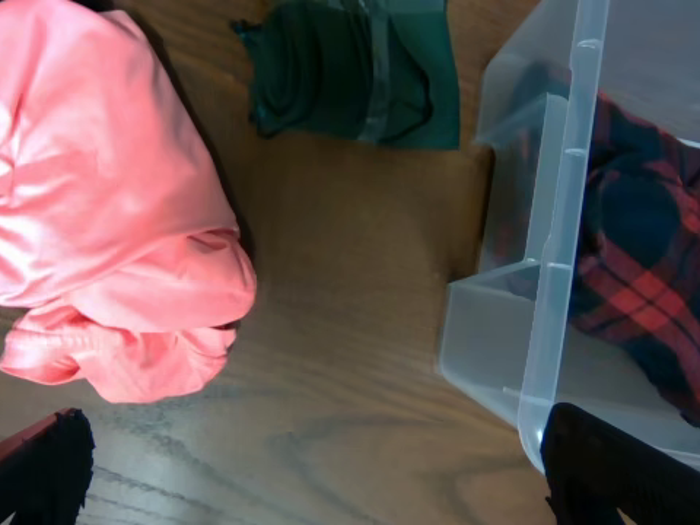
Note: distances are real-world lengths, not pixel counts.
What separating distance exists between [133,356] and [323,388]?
4.83 inches

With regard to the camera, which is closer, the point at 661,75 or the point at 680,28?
the point at 680,28

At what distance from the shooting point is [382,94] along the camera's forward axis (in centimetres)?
28.2

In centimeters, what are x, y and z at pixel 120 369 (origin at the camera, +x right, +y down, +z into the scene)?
(-12.5, 5.8, 24.6)

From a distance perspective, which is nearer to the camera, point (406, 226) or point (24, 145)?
point (24, 145)

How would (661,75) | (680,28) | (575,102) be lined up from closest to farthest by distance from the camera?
(575,102), (680,28), (661,75)

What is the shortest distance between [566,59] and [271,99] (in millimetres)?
150

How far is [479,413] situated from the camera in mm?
339

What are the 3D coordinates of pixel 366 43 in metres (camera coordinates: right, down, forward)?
(0.009, -0.129, 0.279)

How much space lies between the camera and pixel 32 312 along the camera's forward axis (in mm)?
235

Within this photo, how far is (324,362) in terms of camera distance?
0.313 metres

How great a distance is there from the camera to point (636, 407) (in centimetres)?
36.8

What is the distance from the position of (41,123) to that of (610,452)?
273 millimetres

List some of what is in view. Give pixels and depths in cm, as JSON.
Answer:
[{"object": "table", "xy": [347, 336], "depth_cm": 31.8}, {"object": "container", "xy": [559, 293], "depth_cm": 20.5}, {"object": "pink cloth", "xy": [101, 219], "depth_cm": 23.5}]

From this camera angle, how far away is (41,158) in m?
0.231

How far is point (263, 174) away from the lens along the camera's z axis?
1.019ft

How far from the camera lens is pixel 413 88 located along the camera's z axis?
0.945ft
